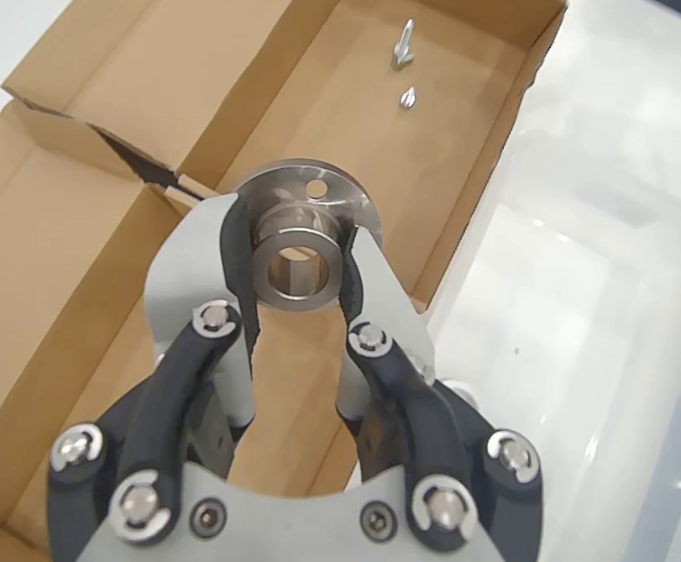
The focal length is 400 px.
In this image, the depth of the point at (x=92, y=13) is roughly 37.5 centimetres.
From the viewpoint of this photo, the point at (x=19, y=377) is 26.1 centimetres away.
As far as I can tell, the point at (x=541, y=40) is 37.0 centimetres from the camera.
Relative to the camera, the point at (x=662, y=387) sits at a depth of 37.2 centimetres.
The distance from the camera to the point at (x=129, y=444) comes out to 6.9 centimetres.
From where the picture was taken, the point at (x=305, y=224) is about 12.7 centimetres away.
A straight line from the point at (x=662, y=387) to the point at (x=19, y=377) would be 51.6 centimetres long.
